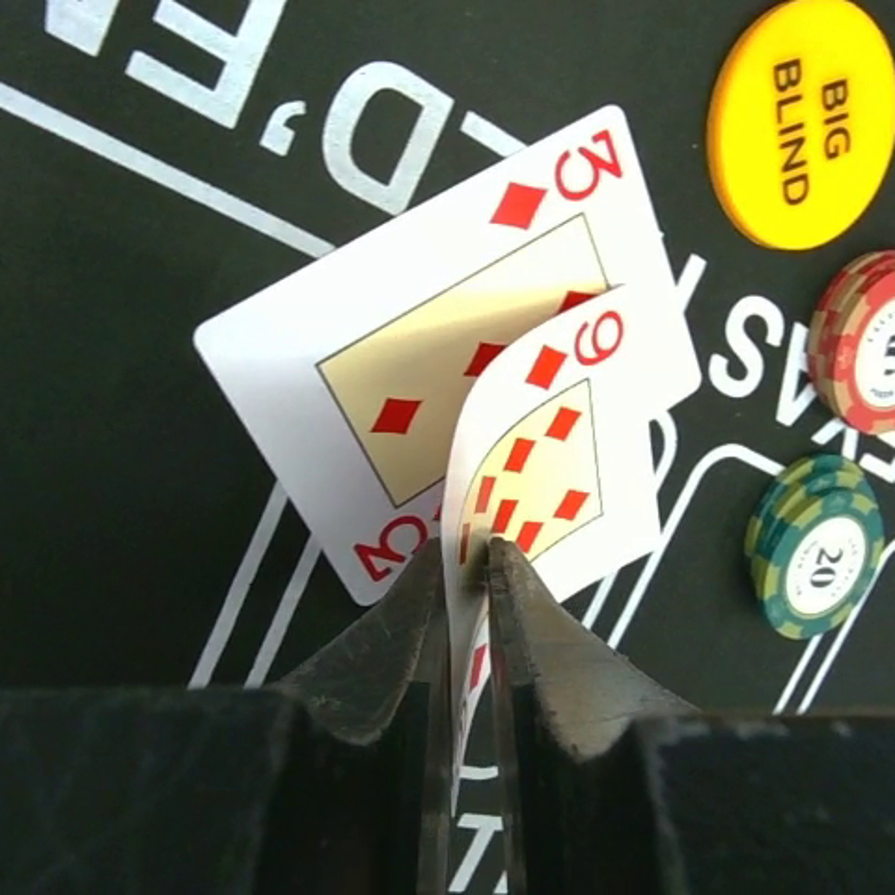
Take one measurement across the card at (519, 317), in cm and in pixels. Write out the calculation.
Physical size ≈ 8.7 cm
Endpoints: (275, 471), (657, 232)
Size in pixels = √((657 - 275)² + (471 - 232)²) = 451 px
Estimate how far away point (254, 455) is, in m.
0.140
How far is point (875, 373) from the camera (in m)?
0.187
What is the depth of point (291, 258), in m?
0.132
